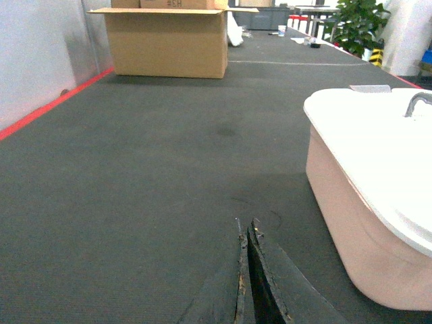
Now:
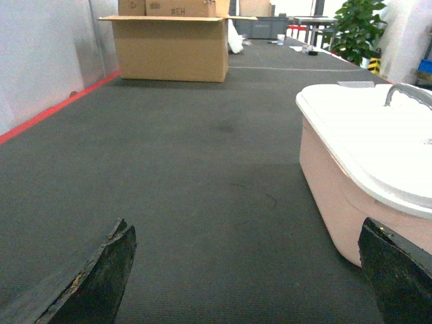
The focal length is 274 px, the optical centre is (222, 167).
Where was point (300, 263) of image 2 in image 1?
[310, 297]
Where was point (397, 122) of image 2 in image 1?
[422, 138]
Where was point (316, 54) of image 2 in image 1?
[319, 46]
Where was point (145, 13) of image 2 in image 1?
[139, 6]
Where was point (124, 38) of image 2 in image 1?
[118, 32]
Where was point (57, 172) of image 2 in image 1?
[42, 184]
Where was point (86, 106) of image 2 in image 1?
[77, 106]
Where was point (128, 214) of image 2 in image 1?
[118, 236]
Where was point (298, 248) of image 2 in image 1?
[307, 277]
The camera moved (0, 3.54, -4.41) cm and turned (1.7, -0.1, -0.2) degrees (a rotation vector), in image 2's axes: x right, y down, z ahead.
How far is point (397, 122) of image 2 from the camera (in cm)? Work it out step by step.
In image 1: (422, 138)
Lens distortion: small
With the camera's turn undone = (422, 138) rotated by (-1.7, 0.1, 0.2) degrees = (422, 147)
Disparity in x = 422 − 397 = 25 px
Pixels from centre = 422 − 222 = 200 px
Depth = (focal length × move right − pixels from centre × move ahead) ÷ disparity = (274 × 0 − 200 × (-4.41)) ÷ 25 = (0 − (-882)) ÷ 25 = 882 ÷ 25 = 35.3 cm
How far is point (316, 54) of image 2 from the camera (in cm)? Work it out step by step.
In image 1: (319, 46)
Lens distortion: small
With the camera's turn undone = (319, 46) rotated by (-1.7, 0.1, 0.2) degrees = (319, 56)
Disparity in x = 319 − 316 = 3 px, too small to triangulate
Depth ≈ 195.1 cm
